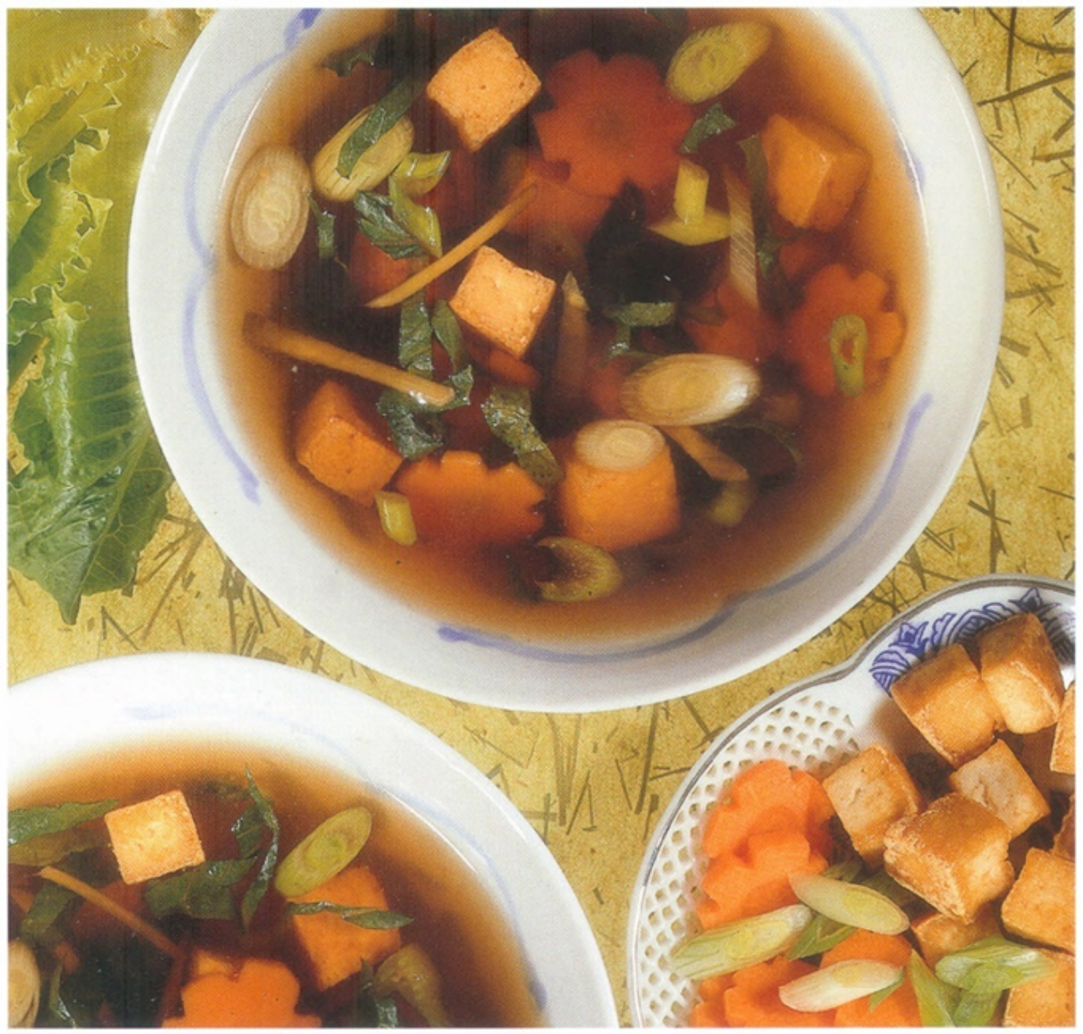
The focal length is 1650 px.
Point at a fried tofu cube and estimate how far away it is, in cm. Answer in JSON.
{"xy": [341, 934], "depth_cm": 31.6}
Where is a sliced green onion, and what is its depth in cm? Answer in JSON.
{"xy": [739, 942], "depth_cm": 31.4}
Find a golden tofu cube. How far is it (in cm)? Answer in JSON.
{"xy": [950, 855], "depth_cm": 30.2}
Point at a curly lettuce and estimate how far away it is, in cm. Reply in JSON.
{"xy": [80, 291], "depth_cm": 31.1}
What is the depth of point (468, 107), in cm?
29.6
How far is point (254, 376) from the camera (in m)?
0.302
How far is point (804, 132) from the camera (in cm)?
29.9
